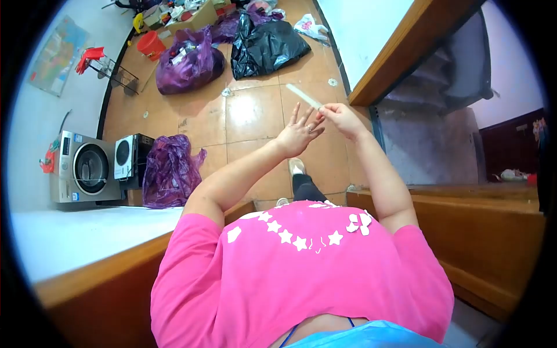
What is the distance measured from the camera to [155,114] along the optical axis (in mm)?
1513

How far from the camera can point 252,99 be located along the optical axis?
149.2 cm

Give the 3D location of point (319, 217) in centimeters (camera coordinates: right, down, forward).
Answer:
(6.5, 7.6, 28.0)

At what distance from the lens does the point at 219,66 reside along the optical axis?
55.72 inches

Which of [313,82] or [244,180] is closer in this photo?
[244,180]

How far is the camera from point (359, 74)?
114.3 centimetres

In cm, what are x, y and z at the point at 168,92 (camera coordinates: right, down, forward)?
(-111.8, -78.9, 142.8)

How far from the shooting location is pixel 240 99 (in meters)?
1.492

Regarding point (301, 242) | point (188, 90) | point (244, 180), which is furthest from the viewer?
point (188, 90)

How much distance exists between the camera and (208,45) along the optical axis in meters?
1.107

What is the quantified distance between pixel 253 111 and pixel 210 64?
1.970ft

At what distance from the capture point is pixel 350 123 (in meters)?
0.384

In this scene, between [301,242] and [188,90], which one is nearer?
[301,242]

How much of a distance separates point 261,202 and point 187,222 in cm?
115.9

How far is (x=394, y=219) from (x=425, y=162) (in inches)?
67.56

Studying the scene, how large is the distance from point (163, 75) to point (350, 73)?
1644mm

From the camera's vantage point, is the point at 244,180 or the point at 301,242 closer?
the point at 301,242

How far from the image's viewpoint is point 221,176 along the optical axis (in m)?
0.343

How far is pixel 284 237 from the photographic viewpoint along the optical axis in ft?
0.823

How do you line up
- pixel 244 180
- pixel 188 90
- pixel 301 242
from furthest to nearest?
pixel 188 90, pixel 244 180, pixel 301 242

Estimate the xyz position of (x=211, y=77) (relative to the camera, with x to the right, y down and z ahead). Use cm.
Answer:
(-62.7, -86.4, 140.7)

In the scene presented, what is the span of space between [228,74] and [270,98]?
0.488 metres

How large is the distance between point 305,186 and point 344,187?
0.648 m
